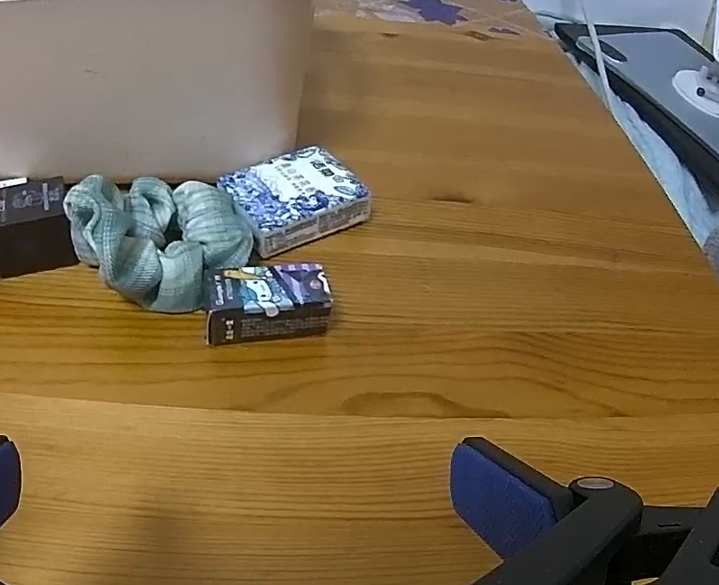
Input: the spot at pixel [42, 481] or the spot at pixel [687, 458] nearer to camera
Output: The spot at pixel [42, 481]
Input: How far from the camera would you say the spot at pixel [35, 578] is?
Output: About 193 millimeters
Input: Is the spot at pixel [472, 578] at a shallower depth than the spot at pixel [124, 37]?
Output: Yes
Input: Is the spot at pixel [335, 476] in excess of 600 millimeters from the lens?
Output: No
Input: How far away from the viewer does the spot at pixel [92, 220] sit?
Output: About 267 millimeters
